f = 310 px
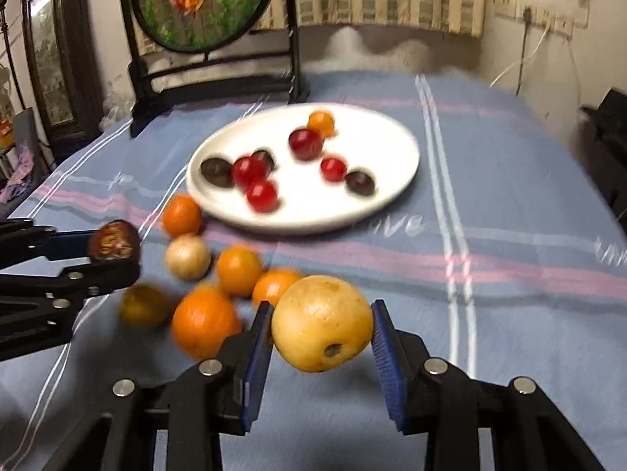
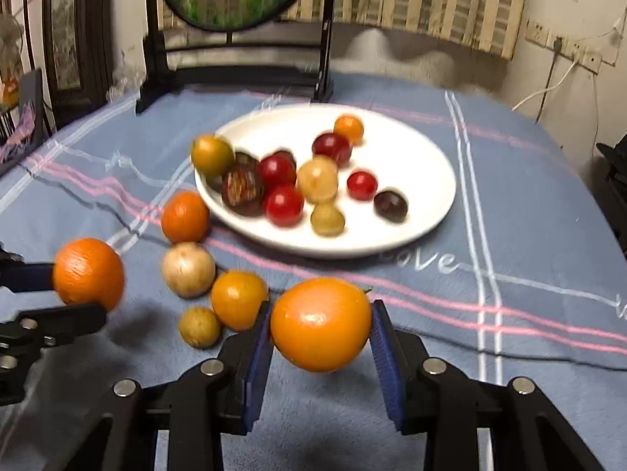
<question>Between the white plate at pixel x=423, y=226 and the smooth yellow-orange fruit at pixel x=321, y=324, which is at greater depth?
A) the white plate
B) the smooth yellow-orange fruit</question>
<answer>A</answer>
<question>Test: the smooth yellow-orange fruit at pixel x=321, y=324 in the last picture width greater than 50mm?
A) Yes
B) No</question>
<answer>B</answer>
